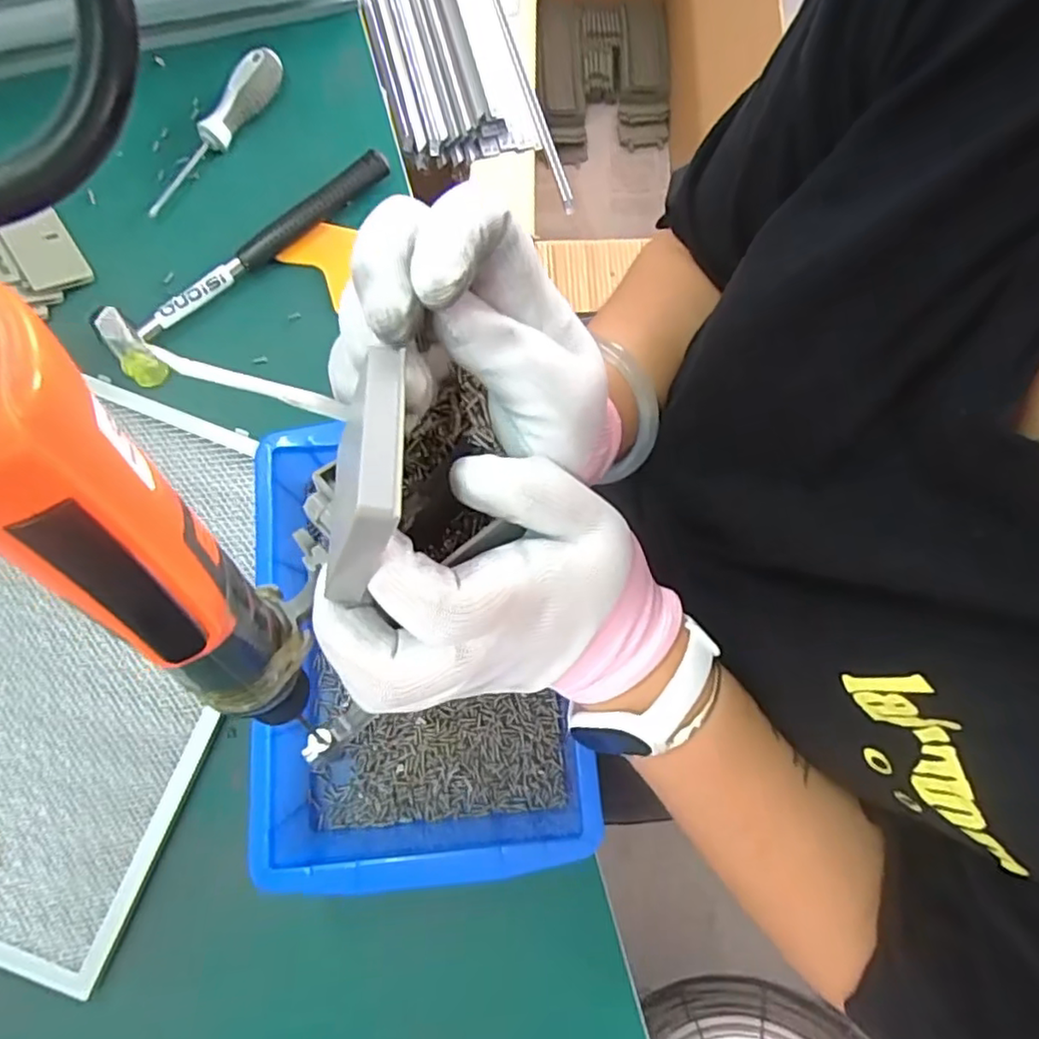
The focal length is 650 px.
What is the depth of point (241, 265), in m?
0.463
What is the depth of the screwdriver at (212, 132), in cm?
49.2
